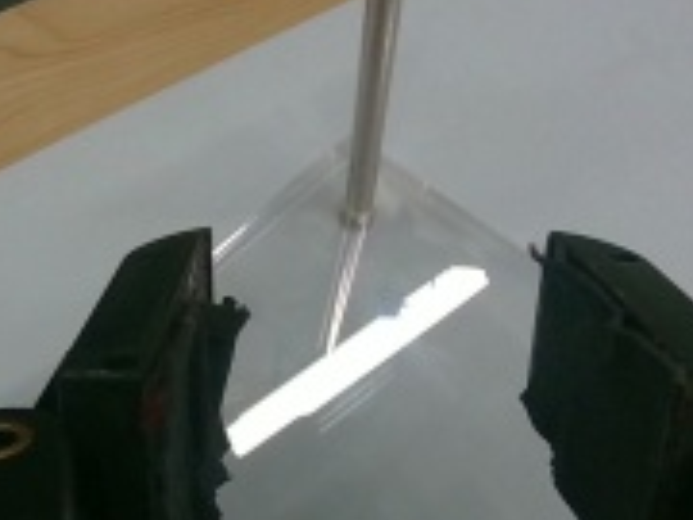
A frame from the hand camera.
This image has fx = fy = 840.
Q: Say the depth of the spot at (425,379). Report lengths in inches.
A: 6.7 inches.
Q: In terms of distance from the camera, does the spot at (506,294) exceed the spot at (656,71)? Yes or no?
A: No.
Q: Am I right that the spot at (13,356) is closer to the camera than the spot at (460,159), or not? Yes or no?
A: Yes.
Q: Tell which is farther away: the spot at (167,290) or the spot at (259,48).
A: The spot at (259,48).
